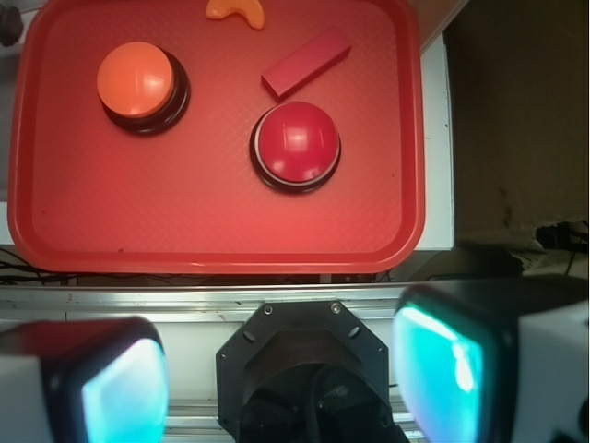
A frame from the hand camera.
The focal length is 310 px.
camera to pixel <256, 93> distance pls 30.0cm
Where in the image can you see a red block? <305, 63>
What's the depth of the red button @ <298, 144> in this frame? 26.8cm
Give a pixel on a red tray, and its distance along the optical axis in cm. <407, 185>, 29.8cm
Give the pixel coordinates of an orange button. <138, 82>
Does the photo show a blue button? no
